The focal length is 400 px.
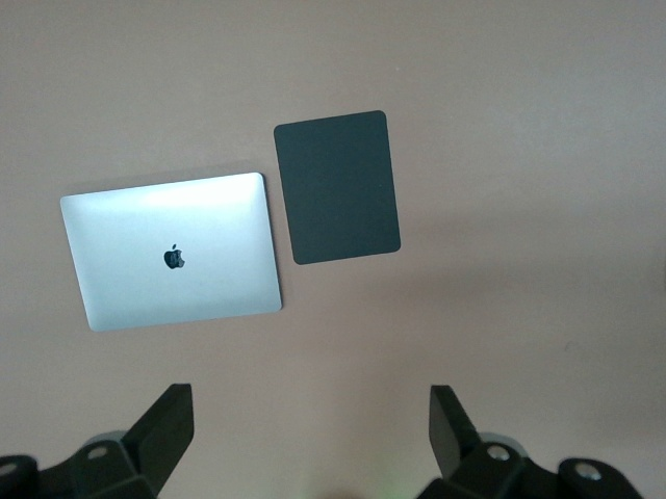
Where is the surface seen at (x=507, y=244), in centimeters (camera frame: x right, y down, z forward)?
(26.2, -1.4, 61.7)

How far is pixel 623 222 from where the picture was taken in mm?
613

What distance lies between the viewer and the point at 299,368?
0.648 meters

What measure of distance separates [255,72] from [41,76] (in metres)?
0.306

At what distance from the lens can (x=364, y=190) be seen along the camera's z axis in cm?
59.9

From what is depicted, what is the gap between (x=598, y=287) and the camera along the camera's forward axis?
0.630 metres

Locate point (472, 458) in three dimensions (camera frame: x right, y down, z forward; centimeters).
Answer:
(3.6, 5.4, 10.5)

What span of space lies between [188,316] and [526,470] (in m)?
0.596

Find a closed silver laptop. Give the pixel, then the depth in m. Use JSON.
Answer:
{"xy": [172, 253], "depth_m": 0.608}

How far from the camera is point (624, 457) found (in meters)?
0.681

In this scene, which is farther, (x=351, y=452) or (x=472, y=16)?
(x=351, y=452)

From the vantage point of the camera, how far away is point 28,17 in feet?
1.831

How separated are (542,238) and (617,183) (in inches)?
5.37

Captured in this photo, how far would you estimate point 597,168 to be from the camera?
1.965 ft

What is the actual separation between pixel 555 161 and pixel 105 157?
66.6 cm

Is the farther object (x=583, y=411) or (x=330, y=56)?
(x=583, y=411)

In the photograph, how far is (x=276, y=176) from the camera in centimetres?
59.6

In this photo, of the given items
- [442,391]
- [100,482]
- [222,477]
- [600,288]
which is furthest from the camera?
[222,477]
